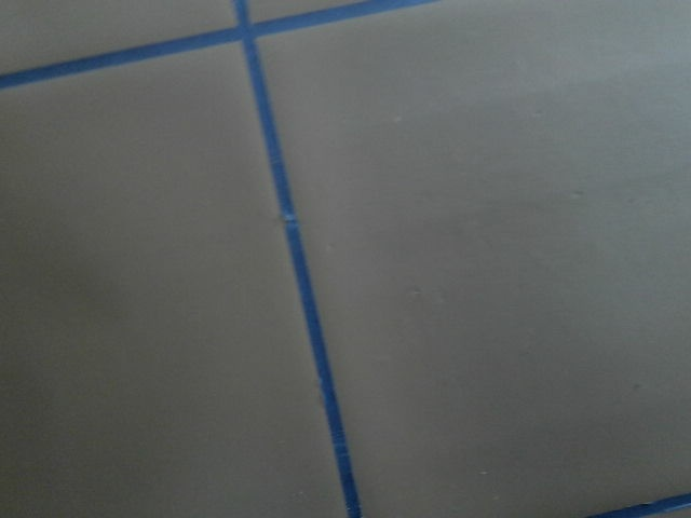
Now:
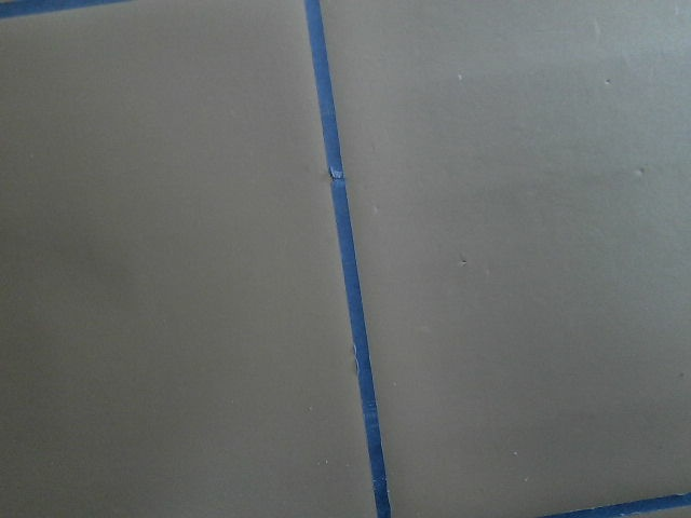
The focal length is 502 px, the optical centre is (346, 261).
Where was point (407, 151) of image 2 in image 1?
[354, 192]
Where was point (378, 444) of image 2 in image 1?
[348, 472]
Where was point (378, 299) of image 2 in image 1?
[338, 333]
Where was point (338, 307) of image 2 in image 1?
[300, 342]
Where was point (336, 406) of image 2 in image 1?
[305, 438]
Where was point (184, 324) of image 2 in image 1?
[155, 369]
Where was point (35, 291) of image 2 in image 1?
[13, 348]
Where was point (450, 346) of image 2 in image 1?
[410, 373]
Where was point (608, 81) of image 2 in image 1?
[538, 112]
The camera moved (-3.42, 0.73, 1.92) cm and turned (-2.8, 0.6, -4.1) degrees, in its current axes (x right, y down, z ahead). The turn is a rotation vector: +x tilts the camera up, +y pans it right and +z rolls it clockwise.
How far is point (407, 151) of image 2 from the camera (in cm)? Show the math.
Match in image 1: (354, 192)
Lens distortion: small
Without the rotation = (354, 192) rotated by (2.8, -0.6, 4.1) degrees = (355, 167)
Parallax in x = 355 - 407 = -52 px
Pixels from centre = 355 - 346 = 9 px
Depth = (focal length × move right - pixels from centre × move ahead) / parallax = (502 × (-3.42) - 9 × 1.92) / (-52) = (-1716.84 - 17.28) / (-52) = -1734.12 / (-52) = 33.3 cm
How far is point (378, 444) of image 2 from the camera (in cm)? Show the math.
Match in image 1: (348, 472)
Lens distortion: small
Without the rotation = (348, 472) rotated by (2.8, -0.6, 4.1) degrees = (329, 443)
Parallax in x = 329 - 378 = -49 px
Pixels from centre = 329 - 346 = -17 px
Depth = (focal length × move right - pixels from centre × move ahead) / parallax = (502 × (-3.42) - (-17) × 1.92) / (-49) = (-1716.84 - (-32.64)) / (-49) = -1684.2 / (-49) = 34.4 cm
